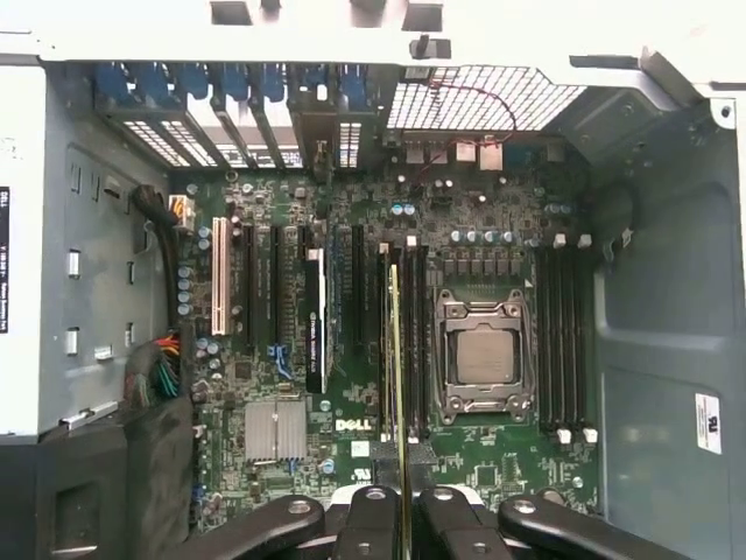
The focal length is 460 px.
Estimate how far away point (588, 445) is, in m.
0.36
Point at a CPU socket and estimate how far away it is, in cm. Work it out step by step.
Location: (483, 347)
Endpoints: (484, 302), (484, 412)
Apparent size = 412 - 302 = 110 px
Physical size ≈ 8.3 cm
Depth = focal length · physical size / apparent size = 460 · 8.3 / 110 = 34.7 cm
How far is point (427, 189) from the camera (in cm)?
35.9
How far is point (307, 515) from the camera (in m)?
0.10
